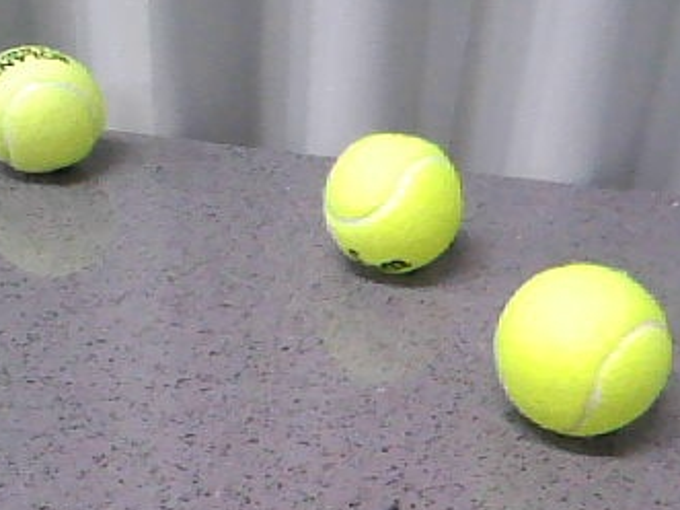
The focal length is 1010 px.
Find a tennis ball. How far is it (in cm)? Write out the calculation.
Pixel: (584, 344)
Edge pixels: (494, 349), (670, 349)
Size in the image = 670 − 494 = 176 px
Real size ≈ 6.5 cm
Depth = focal length × real size / size in the image = 1010 × 6.5 / 176 = 37.3 cm
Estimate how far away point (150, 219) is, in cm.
53.1
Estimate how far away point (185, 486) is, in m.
0.360
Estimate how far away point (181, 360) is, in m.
0.424
